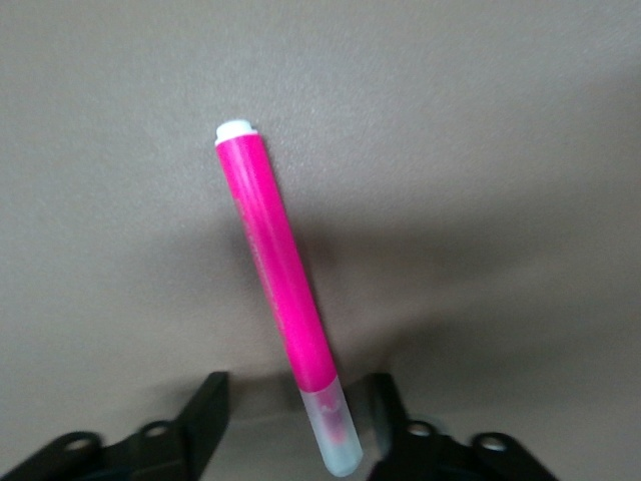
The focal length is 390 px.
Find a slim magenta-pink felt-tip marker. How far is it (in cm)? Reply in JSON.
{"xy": [241, 150], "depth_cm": 12.4}
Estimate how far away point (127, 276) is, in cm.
14.0
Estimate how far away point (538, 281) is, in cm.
14.1
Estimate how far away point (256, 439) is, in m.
0.153
